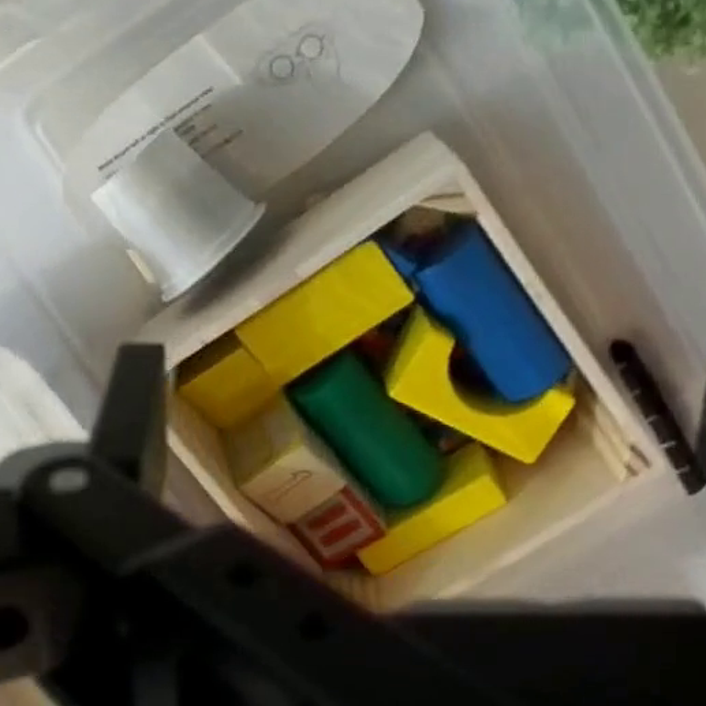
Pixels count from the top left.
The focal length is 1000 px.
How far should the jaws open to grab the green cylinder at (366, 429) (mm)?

28

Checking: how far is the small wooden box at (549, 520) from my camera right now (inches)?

14.0

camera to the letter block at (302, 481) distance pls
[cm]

36.1

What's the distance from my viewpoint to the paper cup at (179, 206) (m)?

0.338

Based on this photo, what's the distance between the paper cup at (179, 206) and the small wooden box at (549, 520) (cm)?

17.1

